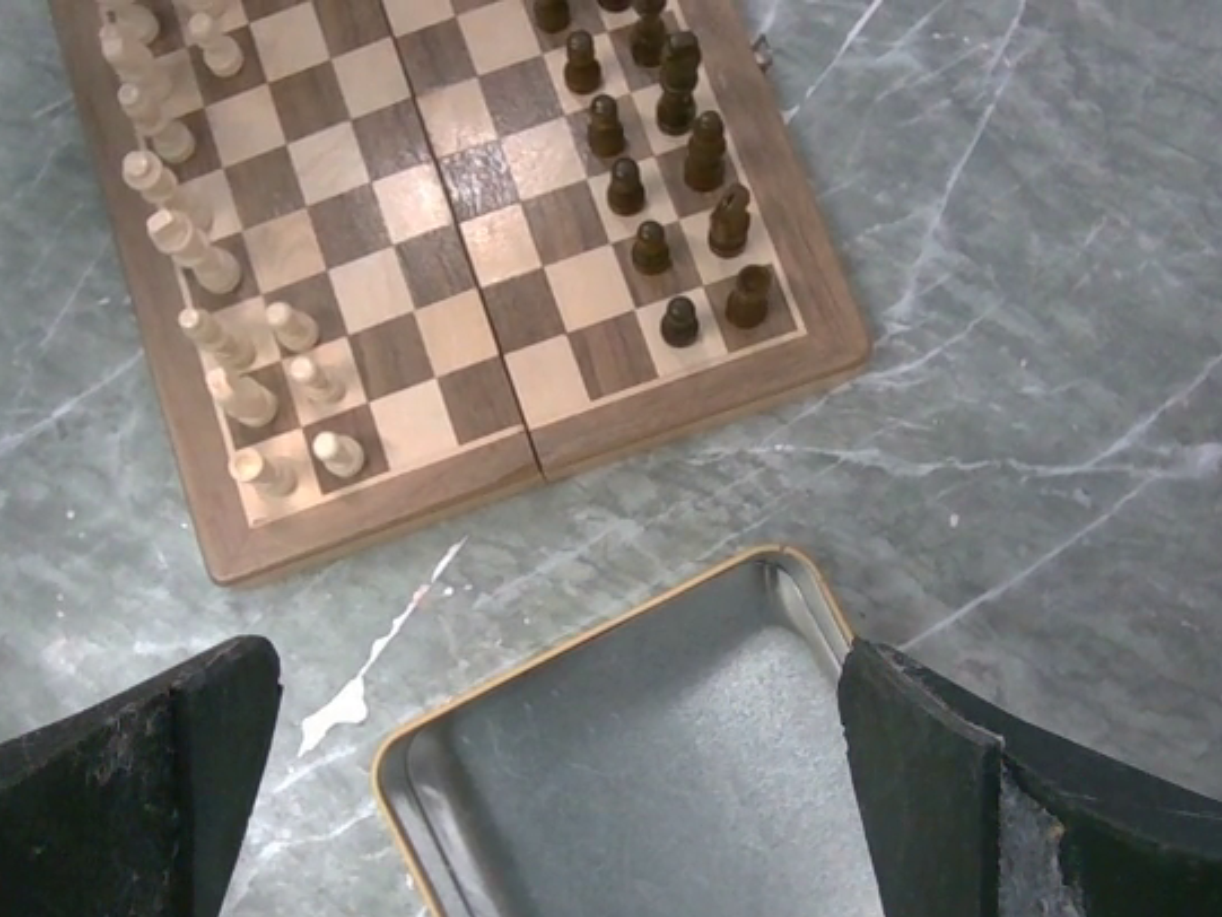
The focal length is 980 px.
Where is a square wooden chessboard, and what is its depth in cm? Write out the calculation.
Position in the image: (394, 170)
Edge pixels: (134, 296), (777, 112)
Apparent size = √((777 − 134)² + (296 − 112)²) = 669 px
Physical size ≈ 28.5 cm
Distance = focal length × physical size ÷ apparent size = 980 × 28.5 ÷ 669 = 41.7 cm
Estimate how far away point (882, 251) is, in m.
0.428
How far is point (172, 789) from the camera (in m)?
0.113
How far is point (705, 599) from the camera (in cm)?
40.9
